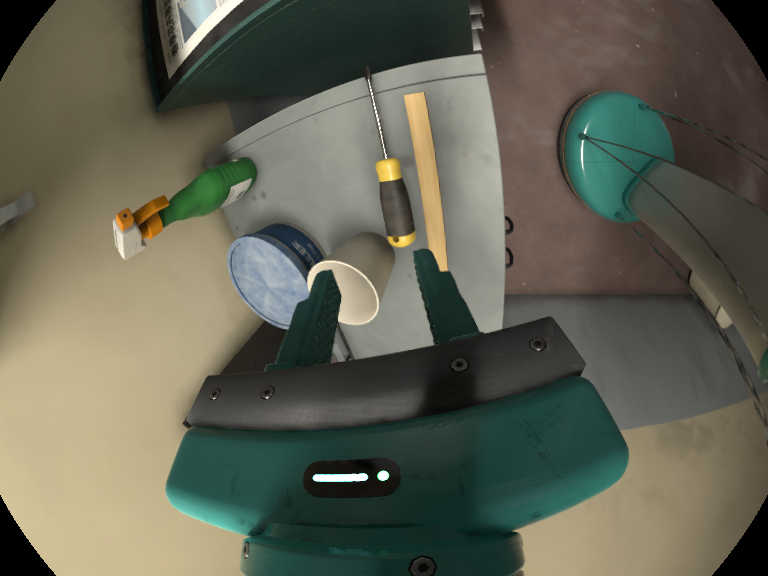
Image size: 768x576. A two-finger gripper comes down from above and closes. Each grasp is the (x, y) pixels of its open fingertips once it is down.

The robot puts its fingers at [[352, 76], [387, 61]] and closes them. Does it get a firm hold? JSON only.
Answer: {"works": false, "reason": "off_balance"}

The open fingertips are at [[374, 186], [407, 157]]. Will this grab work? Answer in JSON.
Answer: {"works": true}

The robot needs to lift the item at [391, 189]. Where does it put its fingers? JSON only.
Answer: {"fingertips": [[370, 157], [407, 150]]}

